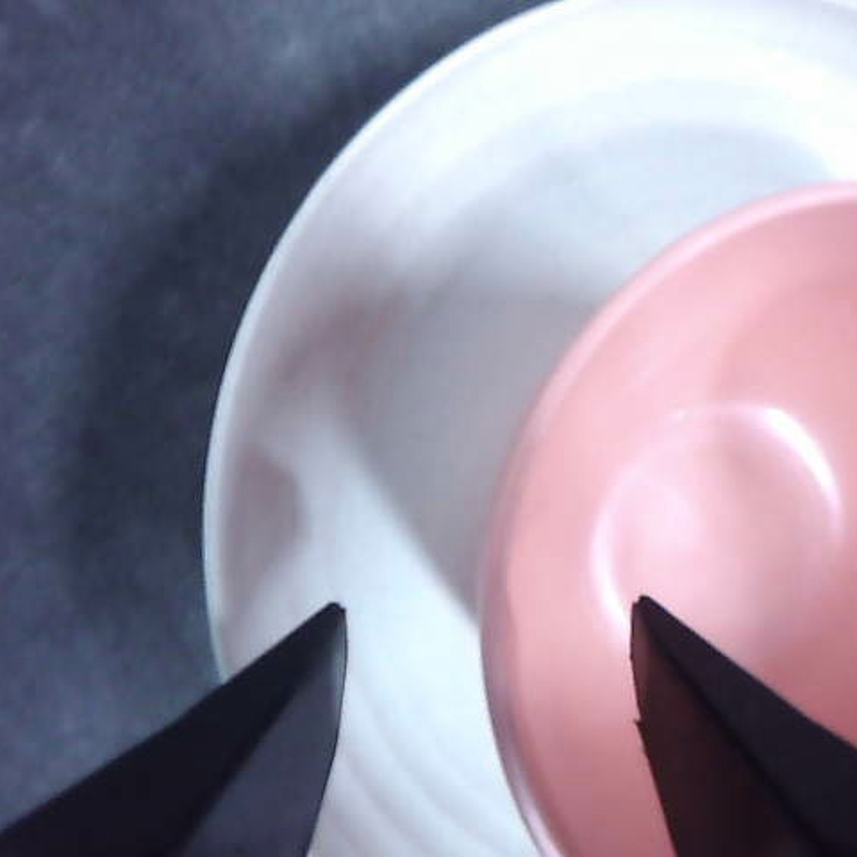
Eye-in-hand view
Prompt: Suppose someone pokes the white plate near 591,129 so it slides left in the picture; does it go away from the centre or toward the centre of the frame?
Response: toward the centre

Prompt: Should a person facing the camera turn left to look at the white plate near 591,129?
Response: yes

